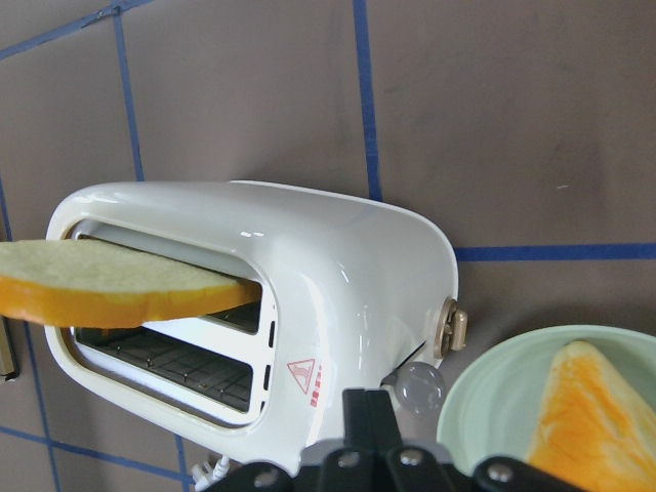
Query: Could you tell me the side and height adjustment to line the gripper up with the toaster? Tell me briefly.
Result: Correction is 0.1 centimetres to the left and 4.0 centimetres up.
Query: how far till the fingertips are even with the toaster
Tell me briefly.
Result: 5.4 centimetres ahead.
